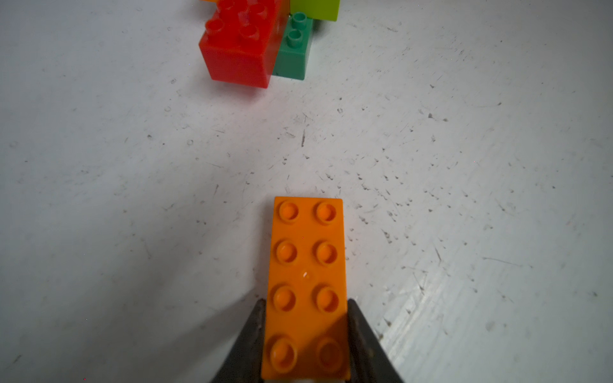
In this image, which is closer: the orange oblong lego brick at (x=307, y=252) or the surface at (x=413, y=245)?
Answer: the orange oblong lego brick at (x=307, y=252)
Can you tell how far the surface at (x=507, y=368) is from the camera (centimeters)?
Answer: 9.5 centimeters
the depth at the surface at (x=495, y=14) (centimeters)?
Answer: 18.6 centimeters
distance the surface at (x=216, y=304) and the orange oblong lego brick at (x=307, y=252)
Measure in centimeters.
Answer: 5.0 centimeters
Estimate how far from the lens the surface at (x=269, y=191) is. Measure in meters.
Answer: 0.120 meters
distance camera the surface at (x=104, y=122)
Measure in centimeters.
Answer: 13.0 centimeters
